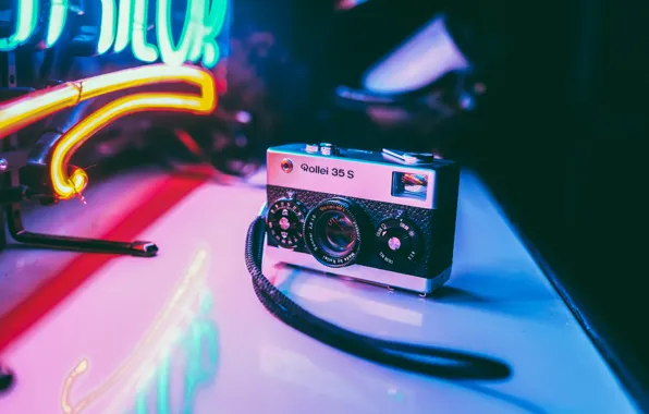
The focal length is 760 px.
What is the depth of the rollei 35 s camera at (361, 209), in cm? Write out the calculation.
Endpoints: (264, 217), (456, 217)
Physical size ≈ 9.3 cm
Size in pixels = 456 - 264 = 192 px
Distance = focal length × physical size / size in pixels = 760 × 9.3 / 192 = 36.8 cm
